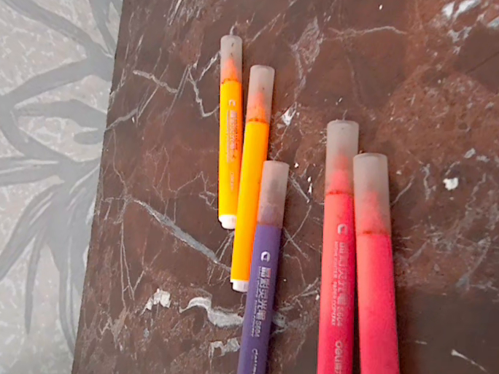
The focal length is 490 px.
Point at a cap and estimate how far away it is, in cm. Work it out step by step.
Location: (339, 127)
Endpoints: (340, 191), (343, 120)
Apparent size = √((343 − 340)² + (191 − 120)²) = 71 px
True size ≈ 3.4 cm
Depth = focal length × true size / apparent size = 490 × 3.4 / 71 = 23.5 cm
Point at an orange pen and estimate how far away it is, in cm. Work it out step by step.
Location: (227, 192)
Endpoints: (229, 229), (231, 36)
Apparent size = √((231 − 229)² + (229 − 36)²) = 193 px
True size ≈ 13.5 cm
Depth = focal length × true size / apparent size = 490 × 13.5 / 193 = 34.3 cm
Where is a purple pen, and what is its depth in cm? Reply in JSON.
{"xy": [276, 170], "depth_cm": 28.6}
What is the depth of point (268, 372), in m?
0.277
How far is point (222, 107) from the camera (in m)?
0.342
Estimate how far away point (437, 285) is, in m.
0.198
